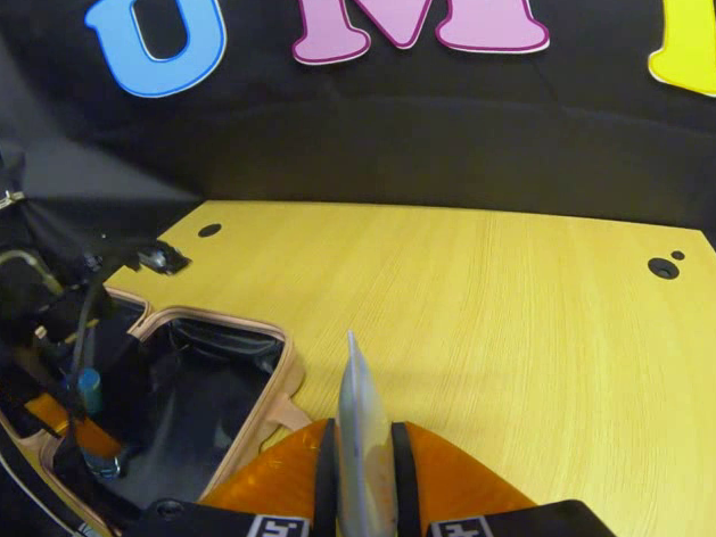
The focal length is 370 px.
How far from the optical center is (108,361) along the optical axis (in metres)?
0.361

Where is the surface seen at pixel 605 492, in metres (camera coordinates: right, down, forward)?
(0.223, 0.231, 0.211)

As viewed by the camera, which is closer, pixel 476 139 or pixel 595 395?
pixel 595 395

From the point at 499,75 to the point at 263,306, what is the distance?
0.502m

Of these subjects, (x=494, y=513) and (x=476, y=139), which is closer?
(x=494, y=513)

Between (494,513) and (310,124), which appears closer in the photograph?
(494,513)

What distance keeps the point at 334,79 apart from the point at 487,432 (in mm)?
555

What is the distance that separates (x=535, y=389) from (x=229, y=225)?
2.149 ft

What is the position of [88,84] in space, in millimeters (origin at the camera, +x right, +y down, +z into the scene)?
(-594, -455, 533)

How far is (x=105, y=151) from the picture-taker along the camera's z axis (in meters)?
0.700

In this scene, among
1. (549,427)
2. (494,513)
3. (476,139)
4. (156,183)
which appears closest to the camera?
(494,513)

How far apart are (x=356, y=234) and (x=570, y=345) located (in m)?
0.389

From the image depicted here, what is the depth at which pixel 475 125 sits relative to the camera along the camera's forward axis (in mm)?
486

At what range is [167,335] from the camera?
45.8cm

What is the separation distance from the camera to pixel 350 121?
1.761ft

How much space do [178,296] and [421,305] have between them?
1.333 ft

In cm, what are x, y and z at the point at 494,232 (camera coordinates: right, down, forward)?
(21.9, -6.5, 55.6)

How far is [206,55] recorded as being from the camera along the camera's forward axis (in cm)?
46.7

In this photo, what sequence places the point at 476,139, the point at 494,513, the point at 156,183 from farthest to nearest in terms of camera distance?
the point at 156,183, the point at 476,139, the point at 494,513

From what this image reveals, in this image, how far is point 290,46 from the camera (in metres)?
0.447

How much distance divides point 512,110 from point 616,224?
0.959 feet

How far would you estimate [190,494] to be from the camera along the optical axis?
0.891 feet

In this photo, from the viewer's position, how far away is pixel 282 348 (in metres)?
0.378
